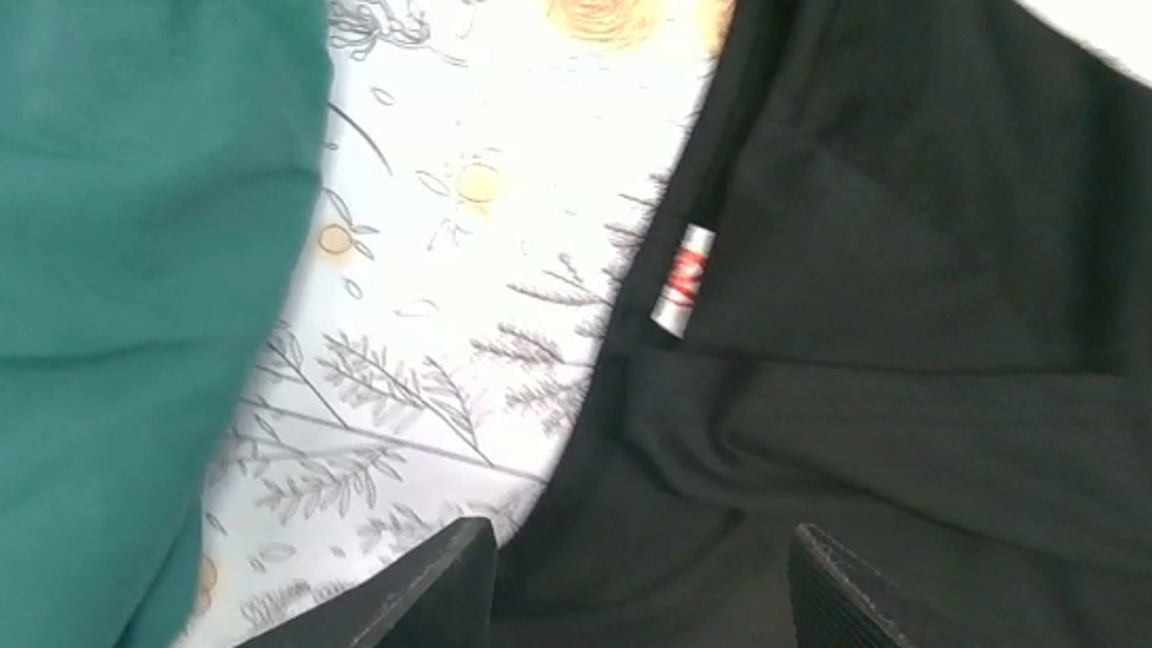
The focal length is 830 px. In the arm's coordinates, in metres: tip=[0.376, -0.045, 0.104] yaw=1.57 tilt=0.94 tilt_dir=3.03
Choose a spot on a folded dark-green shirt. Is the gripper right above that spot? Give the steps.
Folded dark-green shirt: at (110, 245)
Going straight down, the gripper lands at: (597, 524)
Error right in the image ≈ -0.109 m
Error up in the image ≈ 0.062 m
Image right, in the arm's axes = (cos(yaw), sin(yaw)) = (cos(1.57), sin(1.57)) = (0.001, 1.000)
Image up, in the arm's axes = (-sin(yaw), cos(yaw)) = (-1.000, 0.001)
Move = error right * image right + error up * image up = -0.109 * (0.001, 1.000) + 0.062 * (-1.000, 0.001) = (-0.062, -0.109) m
New position = tip + move = (0.376, -0.045) + (-0.062, -0.109) = (0.314, -0.154) m
Distance to move = sqrt((-0.062)^2 + (-0.109)^2) = 0.125 m
Lined up (within 0.02 m)? 0.125 >= 0.02, so no
